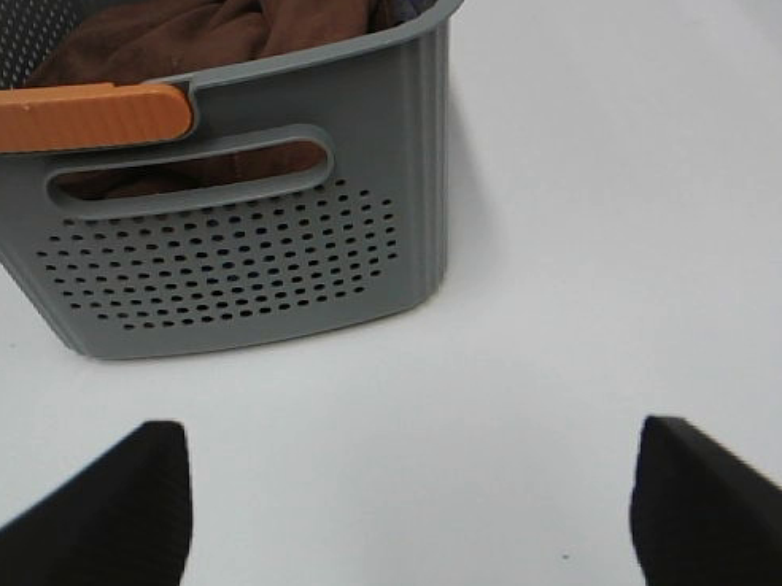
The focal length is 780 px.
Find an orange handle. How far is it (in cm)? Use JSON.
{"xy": [50, 116], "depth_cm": 30.3}
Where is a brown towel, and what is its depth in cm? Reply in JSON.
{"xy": [224, 18], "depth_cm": 49.4}
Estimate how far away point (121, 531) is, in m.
0.09
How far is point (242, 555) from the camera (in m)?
0.38
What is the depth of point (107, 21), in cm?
49.2
